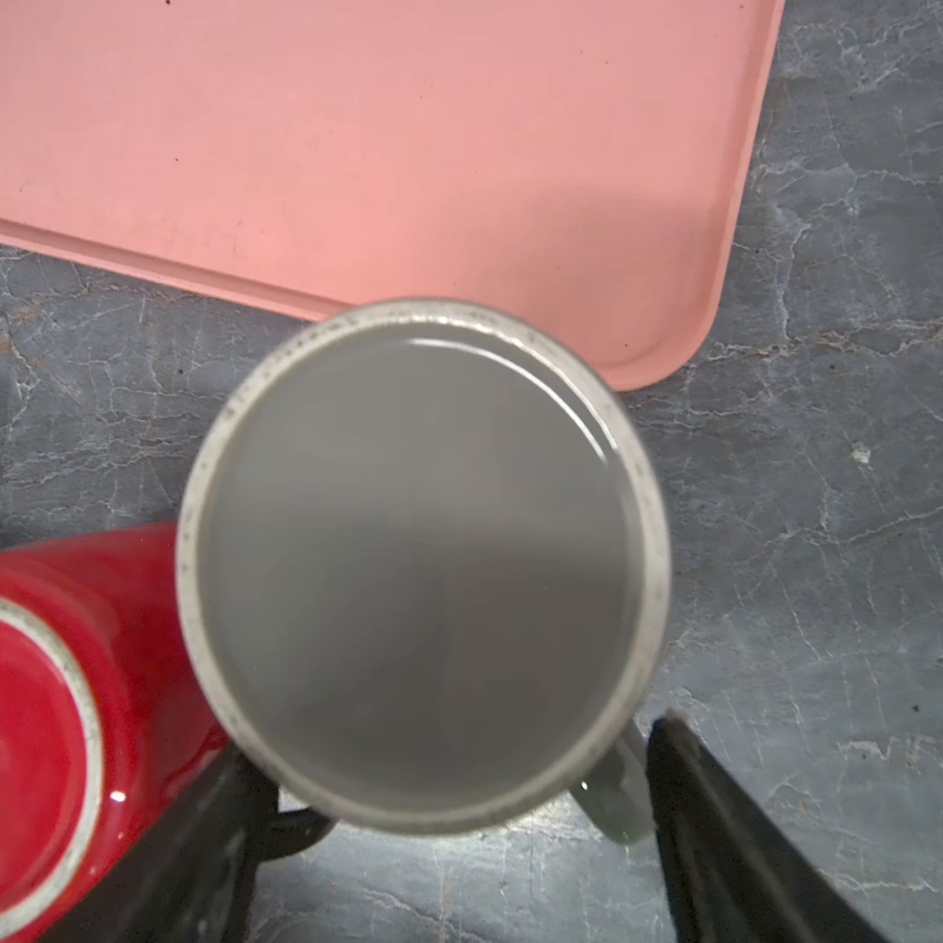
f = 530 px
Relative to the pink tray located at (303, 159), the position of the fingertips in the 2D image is lower.
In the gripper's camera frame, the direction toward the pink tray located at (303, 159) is up.
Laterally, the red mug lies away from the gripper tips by 93 mm left.
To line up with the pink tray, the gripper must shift left.
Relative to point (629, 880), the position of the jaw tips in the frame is higher.
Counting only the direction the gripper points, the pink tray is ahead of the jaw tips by 167 mm.
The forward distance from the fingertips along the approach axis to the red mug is 16 mm.
